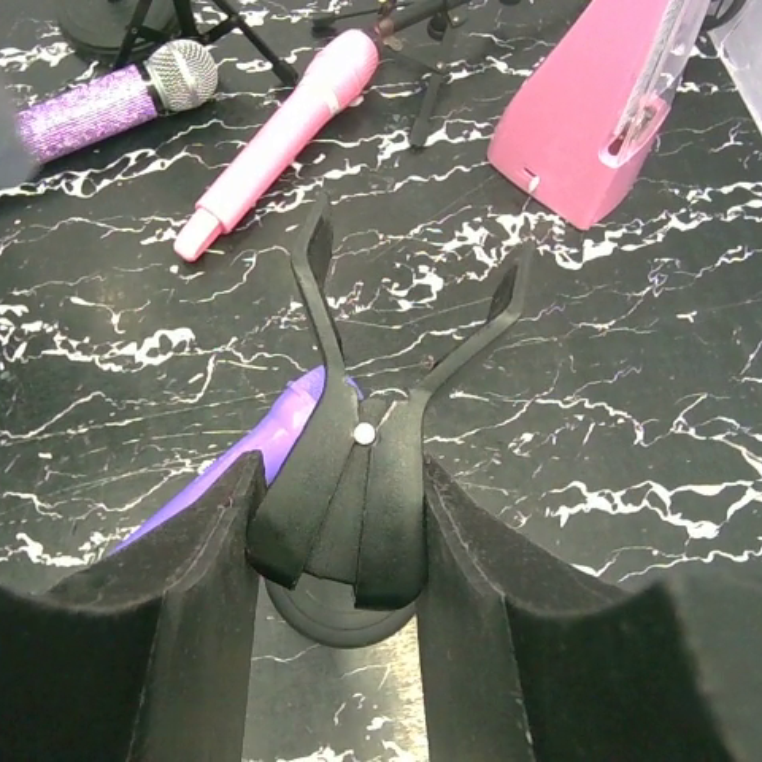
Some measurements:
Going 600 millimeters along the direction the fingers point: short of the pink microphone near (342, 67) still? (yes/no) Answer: No.
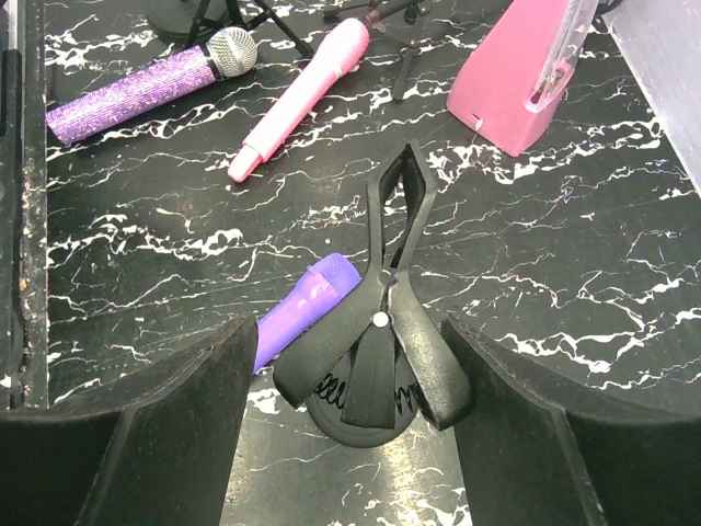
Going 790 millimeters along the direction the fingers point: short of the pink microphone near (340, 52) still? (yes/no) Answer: No.
